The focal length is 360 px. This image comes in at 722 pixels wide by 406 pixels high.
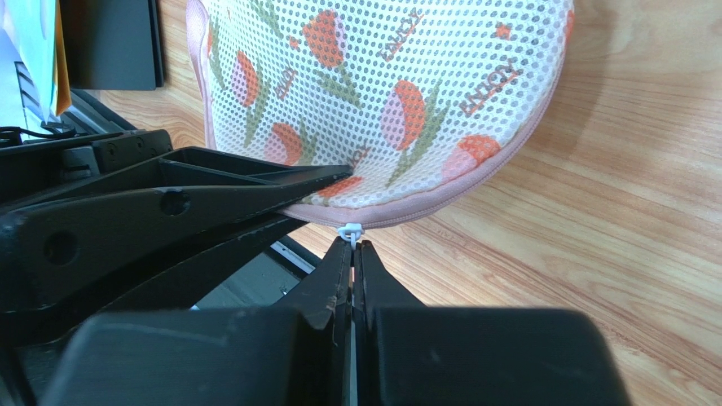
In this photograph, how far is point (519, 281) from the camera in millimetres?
172

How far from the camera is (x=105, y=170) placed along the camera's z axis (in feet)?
0.402

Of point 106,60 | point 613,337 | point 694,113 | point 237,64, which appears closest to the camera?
point 694,113

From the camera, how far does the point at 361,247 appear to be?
0.417 ft

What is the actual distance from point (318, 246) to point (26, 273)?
0.597 ft

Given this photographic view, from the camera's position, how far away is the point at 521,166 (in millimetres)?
159

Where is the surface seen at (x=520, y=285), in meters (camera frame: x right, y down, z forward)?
(0.078, 0.040, 0.172)

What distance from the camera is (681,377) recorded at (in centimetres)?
14.2

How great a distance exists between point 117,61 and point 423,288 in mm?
364

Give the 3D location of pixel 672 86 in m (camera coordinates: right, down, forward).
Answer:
(0.109, -0.040, 0.124)

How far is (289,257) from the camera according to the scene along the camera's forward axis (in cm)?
27.7

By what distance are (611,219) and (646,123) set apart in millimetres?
38

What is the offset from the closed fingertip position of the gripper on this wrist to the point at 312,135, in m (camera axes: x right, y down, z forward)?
(-0.020, -0.050, 0.028)

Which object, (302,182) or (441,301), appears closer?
(302,182)

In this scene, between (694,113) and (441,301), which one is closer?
(694,113)

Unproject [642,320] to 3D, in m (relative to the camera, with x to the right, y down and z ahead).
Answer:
(0.115, 0.048, 0.145)

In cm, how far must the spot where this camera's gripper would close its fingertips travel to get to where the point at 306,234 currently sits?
11.3

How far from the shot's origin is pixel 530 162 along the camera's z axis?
157mm

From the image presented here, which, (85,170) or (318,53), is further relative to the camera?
(318,53)

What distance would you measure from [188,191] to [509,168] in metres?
0.132

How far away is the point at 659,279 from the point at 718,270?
17 millimetres

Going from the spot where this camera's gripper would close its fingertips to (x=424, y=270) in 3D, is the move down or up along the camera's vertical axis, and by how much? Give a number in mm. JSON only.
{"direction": "down", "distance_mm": 21}

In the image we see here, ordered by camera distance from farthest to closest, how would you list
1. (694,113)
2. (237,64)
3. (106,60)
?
(106,60) > (237,64) > (694,113)

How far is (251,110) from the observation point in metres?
0.188

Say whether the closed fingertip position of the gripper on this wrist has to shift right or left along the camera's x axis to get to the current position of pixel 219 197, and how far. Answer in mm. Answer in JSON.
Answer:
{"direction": "left", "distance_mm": 45}

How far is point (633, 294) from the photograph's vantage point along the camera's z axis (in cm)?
14.5

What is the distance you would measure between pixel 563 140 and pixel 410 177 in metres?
0.067
